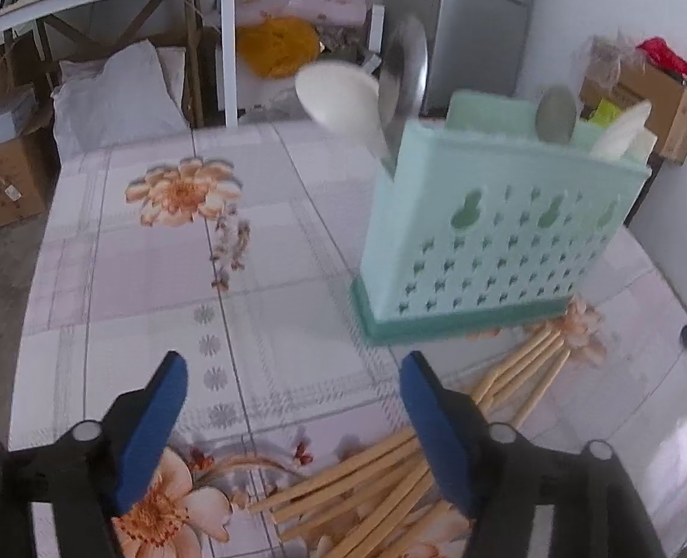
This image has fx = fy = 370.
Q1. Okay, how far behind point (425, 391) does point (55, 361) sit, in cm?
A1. 8.0 centimeters

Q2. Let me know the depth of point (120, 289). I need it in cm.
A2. 22.9 centimeters

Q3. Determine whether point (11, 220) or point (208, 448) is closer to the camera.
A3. point (208, 448)

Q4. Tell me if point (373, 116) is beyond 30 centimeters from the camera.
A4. no

